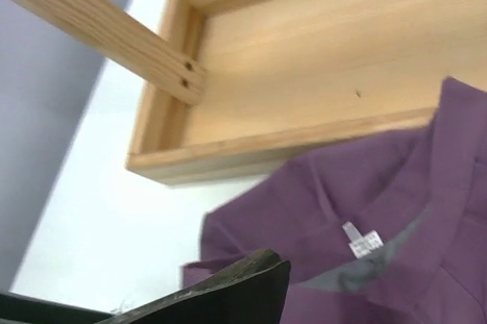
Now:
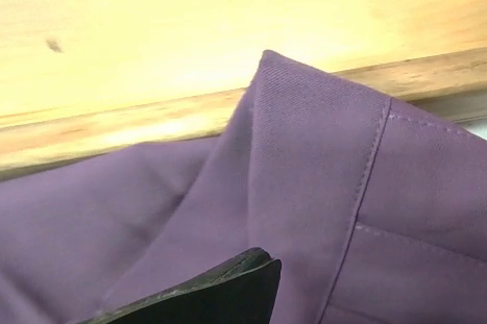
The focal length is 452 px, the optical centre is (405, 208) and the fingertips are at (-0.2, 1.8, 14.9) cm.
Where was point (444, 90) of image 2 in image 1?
out of view
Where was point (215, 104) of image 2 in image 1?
[427, 113]
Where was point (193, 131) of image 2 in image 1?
[416, 125]
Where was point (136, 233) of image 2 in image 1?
[380, 180]
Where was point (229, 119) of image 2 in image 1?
[431, 119]
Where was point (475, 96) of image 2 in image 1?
out of view
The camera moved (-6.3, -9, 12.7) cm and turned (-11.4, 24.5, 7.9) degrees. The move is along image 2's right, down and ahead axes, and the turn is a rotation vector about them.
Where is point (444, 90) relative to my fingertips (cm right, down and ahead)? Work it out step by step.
Same point in image 1: out of view, so can't triangulate
Estimated depth ≈ 17.7 cm
Right of the camera = (x - centre x) × depth / focal length = (444 - 405) × 17.7 / 452 = 1.5 cm
Down from the camera = (y - centre y) × depth / focal length = (90 - 208) × 17.7 / 452 = -4.6 cm
From the fingertips = (right, down, depth) - fingertips = (1.5, -4.6, 17.7) - (-0.2, 1.8, 14.9) = (1.7, -6.4, 2.8) cm
Between the fingers? no
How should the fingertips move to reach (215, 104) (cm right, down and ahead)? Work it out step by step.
Same point in image 1: (427, 113)
Lens distortion: small
Without the rotation = (427, 113) rotated by (11.4, -24.5, -7.9) degrees = (196, 12)
Disparity in y = 12 - 104 = -92 px
Pixels from centre = 12 - 208 = -196 px
Depth = (focal length × move down - pixels from centre × move ahead) / disparity = (452 × (-9) - (-196) × 12.7) / (-92) = (-4068 - (-2489.2)) / (-92) = -1578.8 / (-92) = 17.2 cm
Right of the camera = (x - centre x) × depth / focal length = (215 - 405) × 17.2 / 452 = -7.2 cm
Down from the camera = (y - centre y) × depth / focal length = (104 - 208) × 17.2 / 452 = -4.0 cm
From the fingertips = (right, down, depth) - fingertips = (-7.2, -4.0, 17.2) - (-0.2, 1.8, 14.9) = (-7.0, -5.8, 2.3) cm
Between the fingers? no
